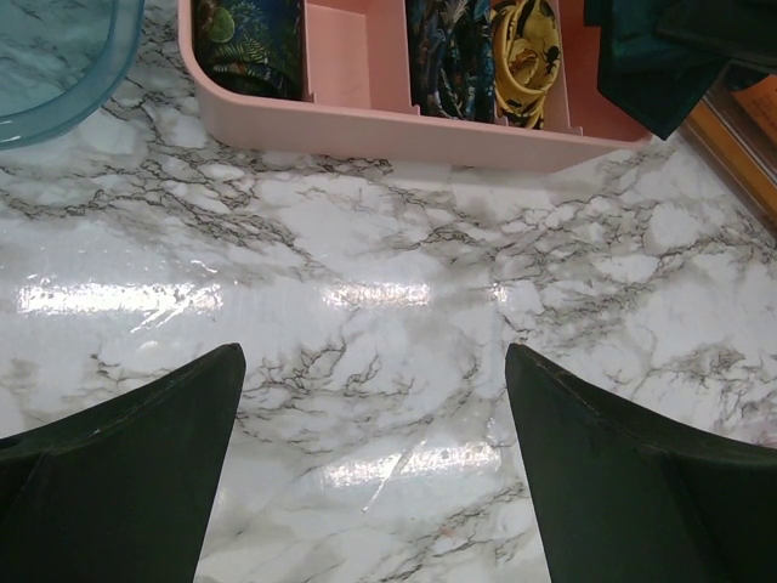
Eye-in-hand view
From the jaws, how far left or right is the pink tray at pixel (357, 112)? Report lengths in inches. Around 0.4 inches left.
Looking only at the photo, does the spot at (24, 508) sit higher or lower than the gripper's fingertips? In the photo, the spot at (24, 508) appears lower than the gripper's fingertips.
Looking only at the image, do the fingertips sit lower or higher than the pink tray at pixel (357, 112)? The fingertips are lower in the image.
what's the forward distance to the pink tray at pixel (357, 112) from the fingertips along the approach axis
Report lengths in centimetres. Around 15.2 centimetres forward.
